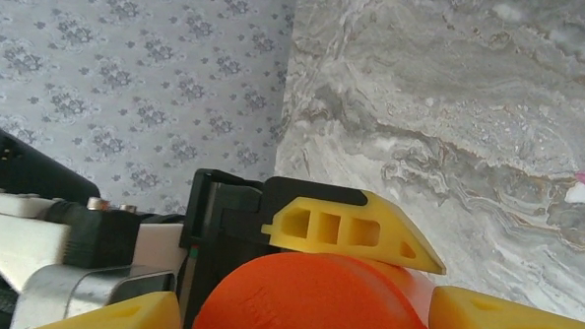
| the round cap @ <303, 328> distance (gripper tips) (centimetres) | 1.4 |
